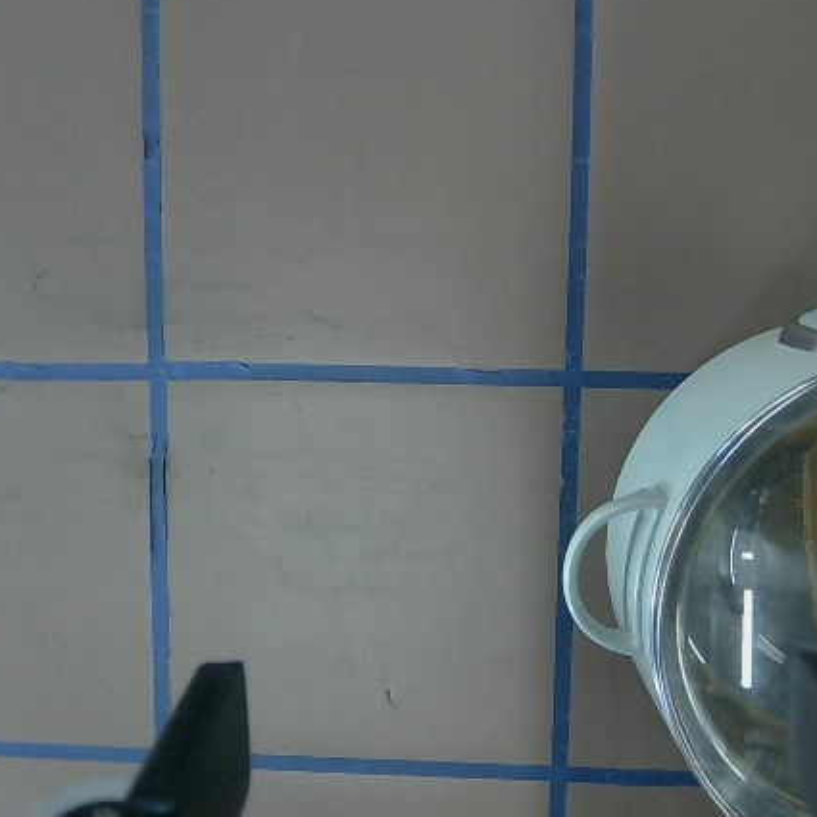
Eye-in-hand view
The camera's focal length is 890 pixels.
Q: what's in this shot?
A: A pale pot-like appliance with a clear lid and a loop handle sits at the right edge of a brownish-grey surface marked with a tape grid, with dark gripper fingers at the bottom.
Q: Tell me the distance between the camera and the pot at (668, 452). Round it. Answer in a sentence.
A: That's 41 cm.
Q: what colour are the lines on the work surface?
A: Blue
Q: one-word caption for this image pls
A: Cookware
